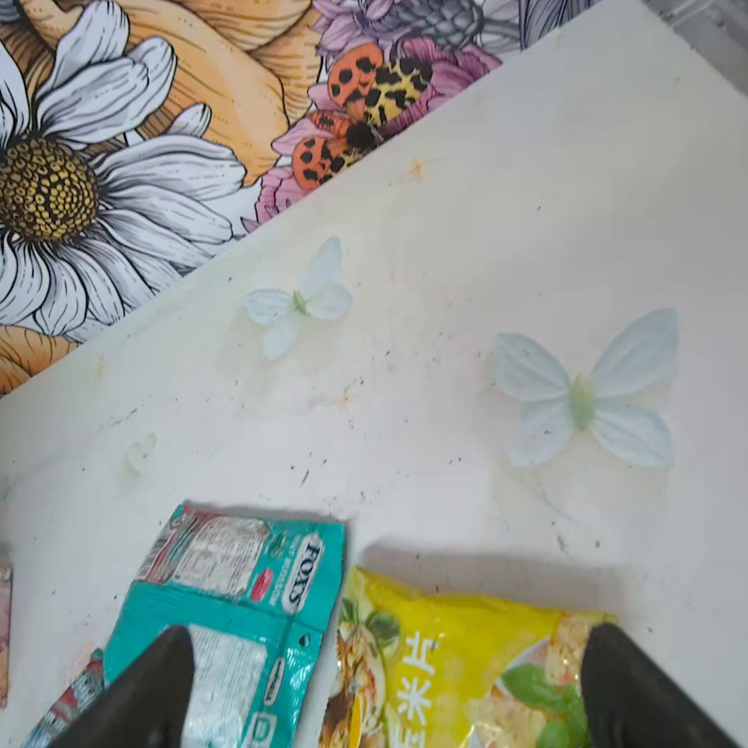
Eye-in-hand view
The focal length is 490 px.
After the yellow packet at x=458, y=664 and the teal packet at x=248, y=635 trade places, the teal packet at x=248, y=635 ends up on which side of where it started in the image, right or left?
right
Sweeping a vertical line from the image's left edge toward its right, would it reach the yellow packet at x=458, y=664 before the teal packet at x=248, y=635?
no
